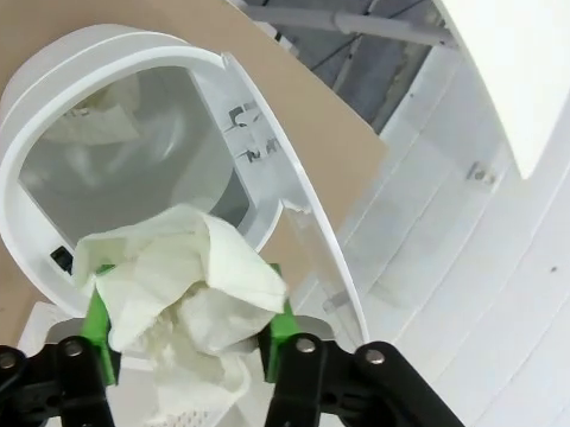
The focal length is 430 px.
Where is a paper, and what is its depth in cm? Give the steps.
Position in the image: (188, 292)
Edge pixels: (112, 348), (260, 259)
Size in the image = √((260 - 112)² + (348 - 259)²) = 173 px
Actual size ≈ 4.8 cm
Depth = focal length · actual size / size in the image = 430 · 4.8 / 173 = 11.9 cm
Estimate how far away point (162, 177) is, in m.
0.31
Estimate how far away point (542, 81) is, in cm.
62.0
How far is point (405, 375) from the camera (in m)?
0.09
